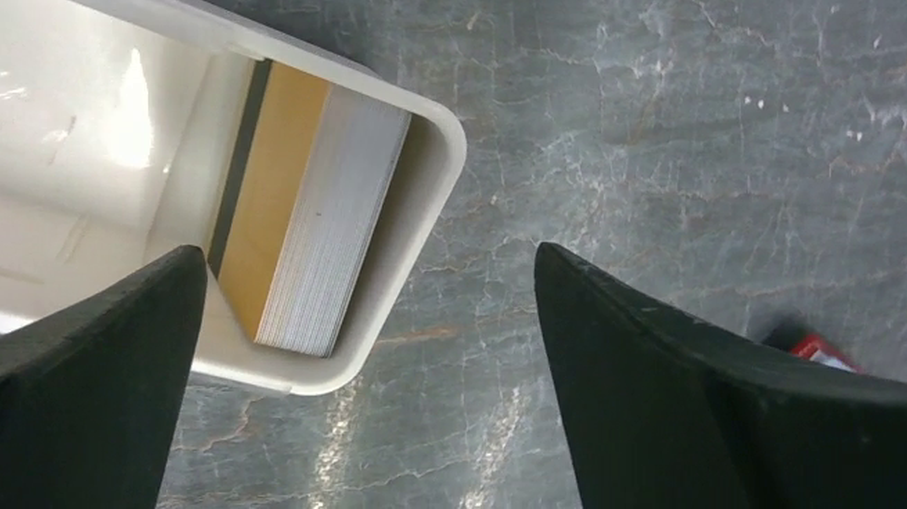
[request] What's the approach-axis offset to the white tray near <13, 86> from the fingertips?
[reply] Only counting the approach direction, the white tray near <13, 86> is forward of the fingertip plane by 6 cm.
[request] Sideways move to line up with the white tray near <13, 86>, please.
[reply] With respect to the gripper tips, the lateral displacement of the white tray near <13, 86> is 11 cm to the left.
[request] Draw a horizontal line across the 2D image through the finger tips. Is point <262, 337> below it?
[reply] Yes.
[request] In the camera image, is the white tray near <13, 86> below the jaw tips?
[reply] No.
